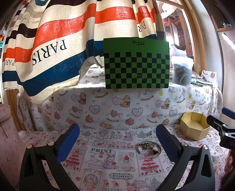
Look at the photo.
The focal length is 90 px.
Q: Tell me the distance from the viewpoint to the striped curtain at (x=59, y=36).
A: Close to 7.2 inches.
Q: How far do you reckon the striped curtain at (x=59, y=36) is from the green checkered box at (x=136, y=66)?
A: I get 9.8 inches.
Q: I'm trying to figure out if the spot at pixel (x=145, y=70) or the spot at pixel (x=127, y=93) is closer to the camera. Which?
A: The spot at pixel (x=145, y=70).
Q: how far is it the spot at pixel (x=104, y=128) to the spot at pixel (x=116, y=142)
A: About 3.2 inches.
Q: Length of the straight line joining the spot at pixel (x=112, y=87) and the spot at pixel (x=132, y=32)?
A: roughly 9.4 inches
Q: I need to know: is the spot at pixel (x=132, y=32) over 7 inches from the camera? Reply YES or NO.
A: YES
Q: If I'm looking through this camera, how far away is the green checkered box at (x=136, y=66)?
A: I'd estimate 8.3 inches.
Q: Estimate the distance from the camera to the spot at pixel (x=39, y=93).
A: Close to 8.7 inches.
